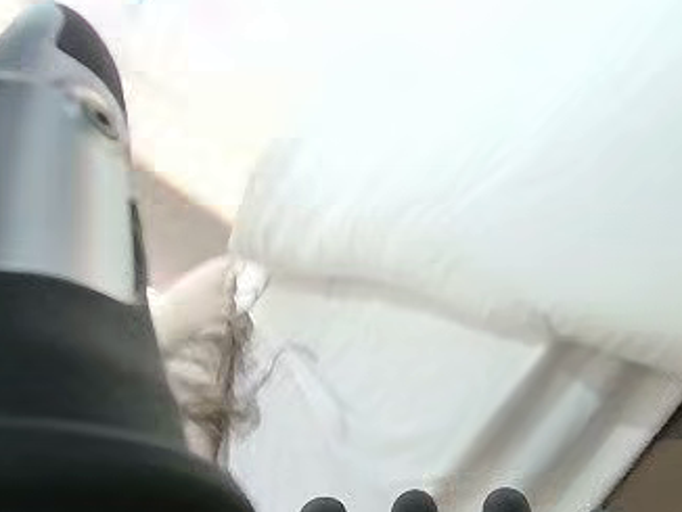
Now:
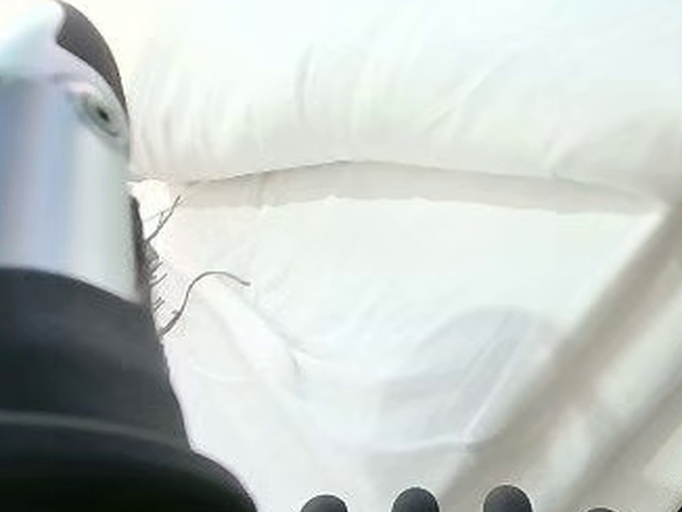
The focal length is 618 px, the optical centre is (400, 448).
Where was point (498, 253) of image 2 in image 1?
[466, 358]
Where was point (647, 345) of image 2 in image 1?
[550, 420]
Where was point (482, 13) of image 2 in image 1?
[448, 219]
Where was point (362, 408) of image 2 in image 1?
[382, 455]
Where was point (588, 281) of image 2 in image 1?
[510, 382]
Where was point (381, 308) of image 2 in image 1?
[398, 387]
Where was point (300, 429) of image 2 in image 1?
[344, 467]
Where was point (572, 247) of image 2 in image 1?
[504, 359]
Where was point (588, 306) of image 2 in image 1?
[510, 397]
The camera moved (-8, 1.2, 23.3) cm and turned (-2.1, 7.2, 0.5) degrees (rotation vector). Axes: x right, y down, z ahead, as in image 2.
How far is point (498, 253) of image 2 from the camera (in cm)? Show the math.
Same point in image 1: (466, 358)
Lens distortion: small
With the camera's turn undone = (466, 358) rotated by (2.1, -7.2, -0.5) degrees = (387, 335)
Shift in x = 387 − 498 = -111 px
Pixels from centre = 387 − 400 = -13 px
Depth = (focal length × move right − pixels from centre × move ahead) / shift = (618 × (-8) − (-13) × 23.3) / (-111) = (-4944 − (-302.9)) / (-111) = -4641.1 / (-111) = 41.8 cm
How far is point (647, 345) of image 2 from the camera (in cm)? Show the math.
Same point in image 1: (550, 420)
Lens distortion: small
With the camera's turn undone = (550, 420) rotated by (2.1, -7.2, -0.5) degrees = (470, 397)
Shift in x = 470 − 647 = -177 px
Pixels from centre = 470 − 400 = 70 px
Depth = (focal length × move right − pixels from centre × move ahead) / shift = (618 × (-8) − 70 × 23.3) / (-177) = (-4944 − 1631) / (-177) = -6575 / (-177) = 37.1 cm
